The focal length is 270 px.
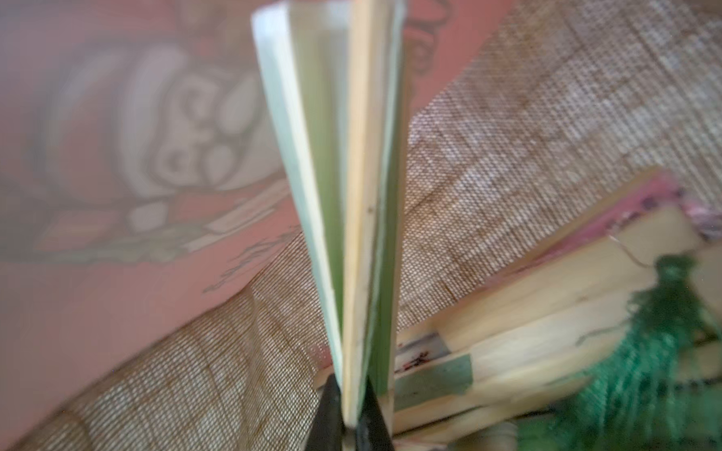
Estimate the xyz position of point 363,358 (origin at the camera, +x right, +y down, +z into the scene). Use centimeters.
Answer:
(0.0, 3.4, 7.4)

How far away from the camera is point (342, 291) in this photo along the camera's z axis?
0.235ft

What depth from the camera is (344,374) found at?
73 mm

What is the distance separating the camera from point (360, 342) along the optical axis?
0.07 m

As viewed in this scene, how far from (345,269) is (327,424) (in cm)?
3.7

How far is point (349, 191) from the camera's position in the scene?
6.9 cm

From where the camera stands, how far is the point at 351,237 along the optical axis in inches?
2.73

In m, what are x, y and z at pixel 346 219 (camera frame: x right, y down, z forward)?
(-0.004, -0.001, 0.069)

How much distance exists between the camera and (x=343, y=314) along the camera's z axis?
0.07 m

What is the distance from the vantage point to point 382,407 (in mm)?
90

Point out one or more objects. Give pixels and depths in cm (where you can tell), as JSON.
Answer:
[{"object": "green folding fan", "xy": [358, 229], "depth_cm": 6.9}, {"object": "green tassel", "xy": [655, 338]}]

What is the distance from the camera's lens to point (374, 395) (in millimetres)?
80
